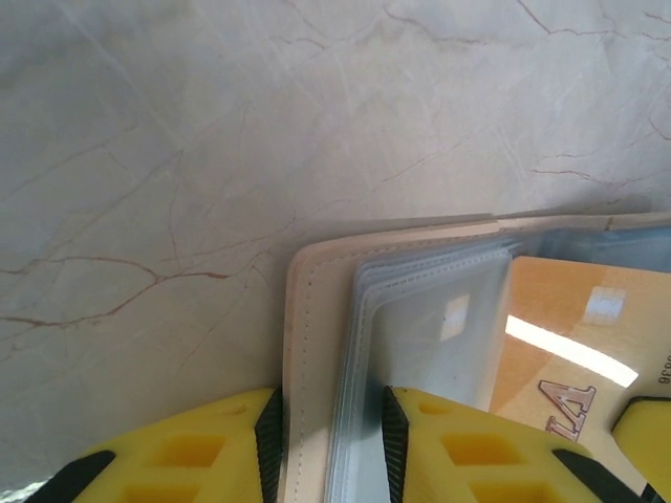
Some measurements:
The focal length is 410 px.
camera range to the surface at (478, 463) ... 70 mm
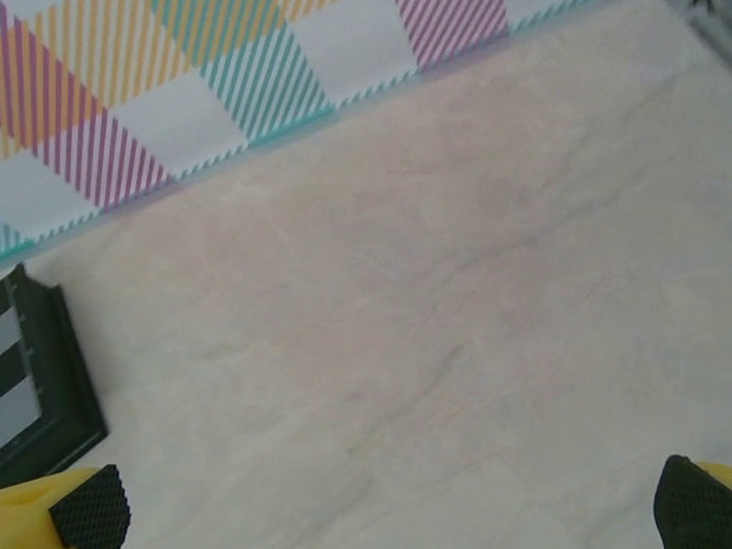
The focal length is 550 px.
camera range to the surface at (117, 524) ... 91 mm
